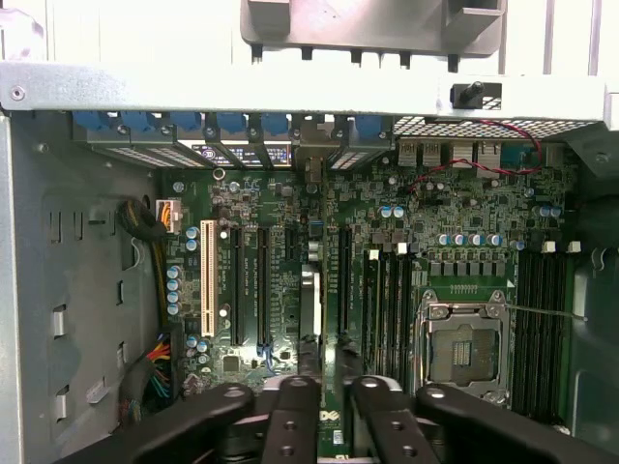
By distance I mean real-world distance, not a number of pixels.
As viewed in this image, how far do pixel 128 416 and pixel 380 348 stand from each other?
0.180 metres

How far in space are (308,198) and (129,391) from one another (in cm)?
17.4

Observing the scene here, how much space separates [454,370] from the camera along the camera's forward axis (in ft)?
0.987

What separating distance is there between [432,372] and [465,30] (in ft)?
0.872

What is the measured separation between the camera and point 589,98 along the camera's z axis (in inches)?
5.61

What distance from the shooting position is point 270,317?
294 millimetres

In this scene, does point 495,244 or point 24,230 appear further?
point 495,244

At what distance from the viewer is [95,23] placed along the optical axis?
29.2 centimetres

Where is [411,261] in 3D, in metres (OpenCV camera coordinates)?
(0.079, 0.019, 0.291)

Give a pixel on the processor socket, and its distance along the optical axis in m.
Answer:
[464,347], 0.300 m

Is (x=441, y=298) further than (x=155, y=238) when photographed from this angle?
Yes

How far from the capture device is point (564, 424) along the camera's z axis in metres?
0.302

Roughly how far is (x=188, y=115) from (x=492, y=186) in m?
0.228

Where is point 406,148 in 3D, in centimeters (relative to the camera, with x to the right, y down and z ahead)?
(7.1, -6.4, 27.5)

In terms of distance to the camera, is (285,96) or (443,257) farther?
(443,257)

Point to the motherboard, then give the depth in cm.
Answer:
(387,208), 28.7 cm

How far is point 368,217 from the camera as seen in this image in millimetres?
293

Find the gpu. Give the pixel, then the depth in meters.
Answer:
[309, 300], 0.226 meters

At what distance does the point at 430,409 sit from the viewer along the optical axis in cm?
9.4

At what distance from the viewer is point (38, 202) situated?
0.156 m
